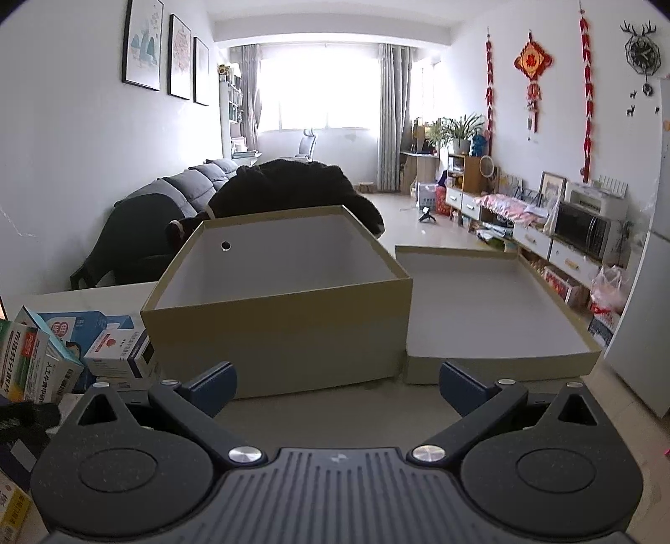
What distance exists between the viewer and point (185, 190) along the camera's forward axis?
5.730ft

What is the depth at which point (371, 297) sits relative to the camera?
0.26m

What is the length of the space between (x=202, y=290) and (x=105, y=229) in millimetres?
940

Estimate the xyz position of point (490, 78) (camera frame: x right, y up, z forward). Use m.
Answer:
(1.540, 2.150, 2.391)

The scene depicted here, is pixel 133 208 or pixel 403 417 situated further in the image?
pixel 133 208

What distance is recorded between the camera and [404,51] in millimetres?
3589

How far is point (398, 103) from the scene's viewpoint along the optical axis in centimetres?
403.0

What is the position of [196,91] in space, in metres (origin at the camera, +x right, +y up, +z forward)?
(-1.286, 1.776, 2.185)

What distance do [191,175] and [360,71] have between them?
328.1 cm

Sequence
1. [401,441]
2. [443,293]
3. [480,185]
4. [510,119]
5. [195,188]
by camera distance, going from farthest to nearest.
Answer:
[480,185]
[510,119]
[195,188]
[443,293]
[401,441]

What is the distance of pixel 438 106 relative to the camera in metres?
3.52

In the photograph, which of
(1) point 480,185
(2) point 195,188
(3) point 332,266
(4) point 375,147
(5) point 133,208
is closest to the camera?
(3) point 332,266

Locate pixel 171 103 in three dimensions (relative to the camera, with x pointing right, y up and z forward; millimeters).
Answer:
(-1206, 1327, 1715)

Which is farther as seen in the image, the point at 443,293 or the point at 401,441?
the point at 443,293

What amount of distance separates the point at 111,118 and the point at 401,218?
3.04 metres

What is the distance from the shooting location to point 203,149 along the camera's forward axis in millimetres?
2654

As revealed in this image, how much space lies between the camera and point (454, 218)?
334.1 cm

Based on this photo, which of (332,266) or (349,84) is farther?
(349,84)

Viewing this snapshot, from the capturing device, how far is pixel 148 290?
503 mm

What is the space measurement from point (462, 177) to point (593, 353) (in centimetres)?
314.5

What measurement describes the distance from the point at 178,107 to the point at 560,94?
296.3 cm

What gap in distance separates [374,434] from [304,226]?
1.159 feet

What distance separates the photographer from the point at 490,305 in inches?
16.29
